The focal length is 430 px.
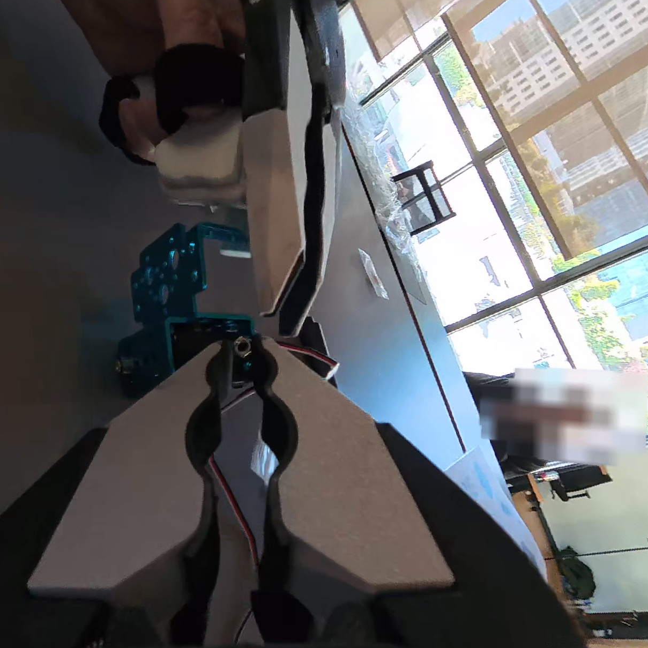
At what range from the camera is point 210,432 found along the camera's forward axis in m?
0.099

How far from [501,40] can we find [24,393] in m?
4.803

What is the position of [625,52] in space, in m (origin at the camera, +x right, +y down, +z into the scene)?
(1.962, -1.781, 3.676)

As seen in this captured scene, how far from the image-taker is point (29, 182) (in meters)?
0.171

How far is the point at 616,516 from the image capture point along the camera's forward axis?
3.233 metres

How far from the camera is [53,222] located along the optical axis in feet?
0.564

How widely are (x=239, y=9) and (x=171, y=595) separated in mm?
211

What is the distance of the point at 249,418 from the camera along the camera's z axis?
0.743ft

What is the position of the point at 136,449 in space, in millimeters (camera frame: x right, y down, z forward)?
(-39, 26, 81)

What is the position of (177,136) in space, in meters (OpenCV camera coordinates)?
(-0.059, -0.070, 0.170)

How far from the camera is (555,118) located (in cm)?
381.9

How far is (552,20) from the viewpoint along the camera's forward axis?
397.6cm

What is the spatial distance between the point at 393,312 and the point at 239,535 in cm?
41.3

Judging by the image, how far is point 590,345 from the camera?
337.4cm

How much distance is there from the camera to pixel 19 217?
15.9cm
